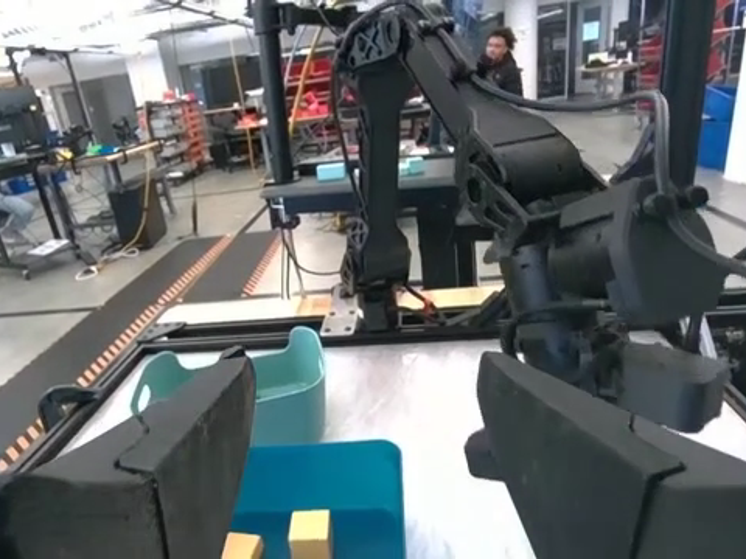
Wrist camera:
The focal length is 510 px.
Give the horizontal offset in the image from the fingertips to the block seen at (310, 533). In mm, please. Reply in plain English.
The TCP must translate sideways to align with the block seen at (310, 533), by 21 millimeters left.
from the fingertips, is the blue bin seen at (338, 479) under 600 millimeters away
Yes
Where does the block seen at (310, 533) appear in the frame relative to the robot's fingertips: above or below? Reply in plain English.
In the frame, the block seen at (310, 533) is below the robot's fingertips.
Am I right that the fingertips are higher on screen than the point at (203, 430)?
Yes.
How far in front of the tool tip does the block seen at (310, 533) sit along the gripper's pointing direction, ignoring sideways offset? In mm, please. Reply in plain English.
The forward distance from the fingertips along the tool axis to the block seen at (310, 533) is 207 millimeters.
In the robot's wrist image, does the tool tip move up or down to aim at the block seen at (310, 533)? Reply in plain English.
In image space, the end effector points at the block seen at (310, 533) after moving down.
